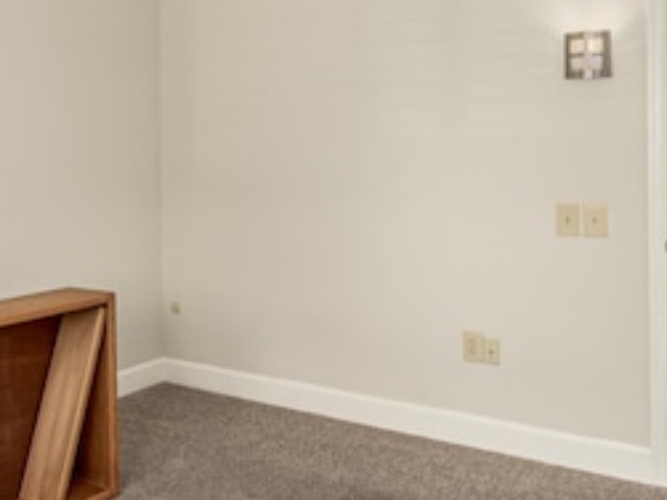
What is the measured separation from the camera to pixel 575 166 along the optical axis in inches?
138

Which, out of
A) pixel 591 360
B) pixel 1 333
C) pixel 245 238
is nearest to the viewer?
pixel 1 333

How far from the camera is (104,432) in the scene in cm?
314

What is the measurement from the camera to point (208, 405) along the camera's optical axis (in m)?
4.27

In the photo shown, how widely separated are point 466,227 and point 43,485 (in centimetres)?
198

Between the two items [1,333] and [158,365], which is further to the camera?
[158,365]

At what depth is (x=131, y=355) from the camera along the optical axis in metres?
4.47

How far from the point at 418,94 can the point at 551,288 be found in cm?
98

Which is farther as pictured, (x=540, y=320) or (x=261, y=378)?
(x=261, y=378)

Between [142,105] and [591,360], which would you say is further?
[142,105]

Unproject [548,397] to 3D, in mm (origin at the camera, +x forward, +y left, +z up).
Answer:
(3692, -848, -576)

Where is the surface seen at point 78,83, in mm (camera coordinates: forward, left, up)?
(3970, 1247, 807)

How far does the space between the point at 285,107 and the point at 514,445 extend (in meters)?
1.81

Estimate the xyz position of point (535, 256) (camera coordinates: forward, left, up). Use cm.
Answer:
(364, -81, -1)

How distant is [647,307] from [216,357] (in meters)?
2.12

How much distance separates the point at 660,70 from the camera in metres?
3.29

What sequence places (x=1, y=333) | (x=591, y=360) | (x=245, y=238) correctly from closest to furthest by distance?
(x=1, y=333)
(x=591, y=360)
(x=245, y=238)

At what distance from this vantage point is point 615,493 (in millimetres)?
3409

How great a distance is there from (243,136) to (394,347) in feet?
4.16

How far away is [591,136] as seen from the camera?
3.46m

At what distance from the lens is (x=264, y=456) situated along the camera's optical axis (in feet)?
12.0

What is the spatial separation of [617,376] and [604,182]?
75 cm

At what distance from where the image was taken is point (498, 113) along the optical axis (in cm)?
363
